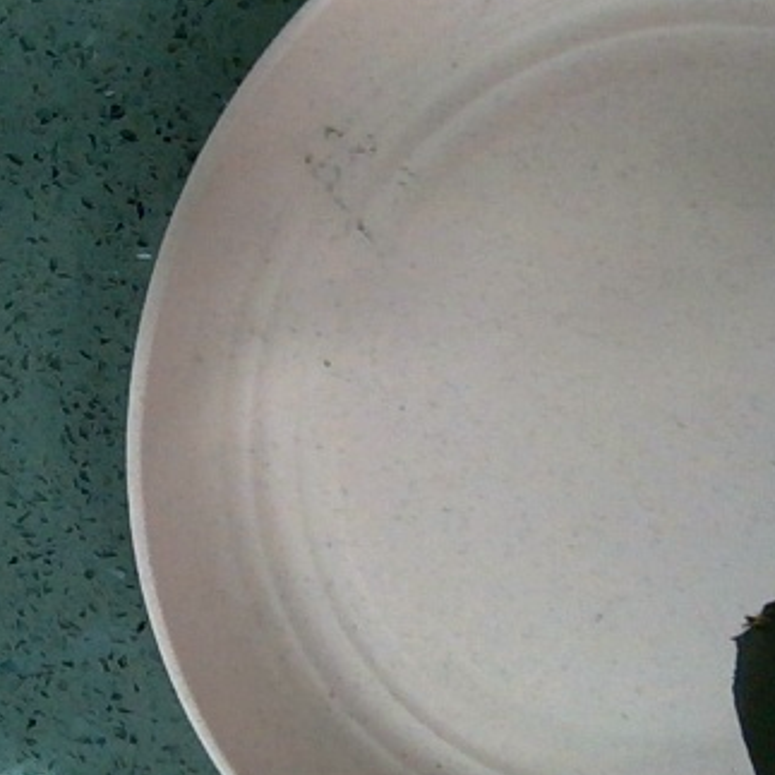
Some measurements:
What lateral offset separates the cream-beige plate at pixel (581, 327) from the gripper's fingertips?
Right by 56 mm.
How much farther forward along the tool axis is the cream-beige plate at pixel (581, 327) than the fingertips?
97 mm.
